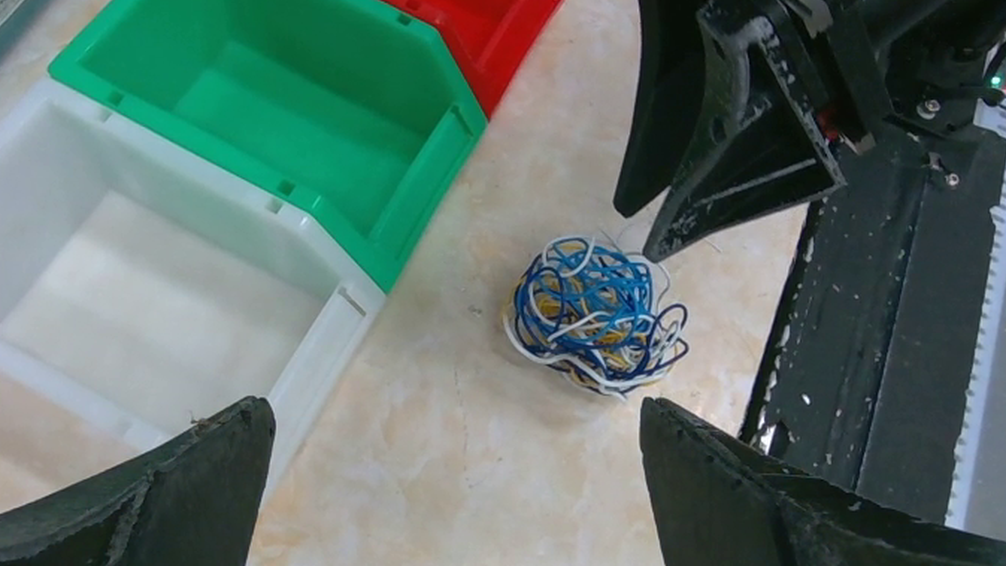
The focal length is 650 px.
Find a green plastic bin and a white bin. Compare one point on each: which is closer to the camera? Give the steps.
Green plastic bin: pixel (305, 85), depth ≈ 39.2 cm
White bin: pixel (124, 277), depth ≈ 34.5 cm
Depths: 34.5 < 39.2
Answer: white bin
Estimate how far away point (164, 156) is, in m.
0.287
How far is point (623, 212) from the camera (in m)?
0.302
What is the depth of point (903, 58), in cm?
44.9
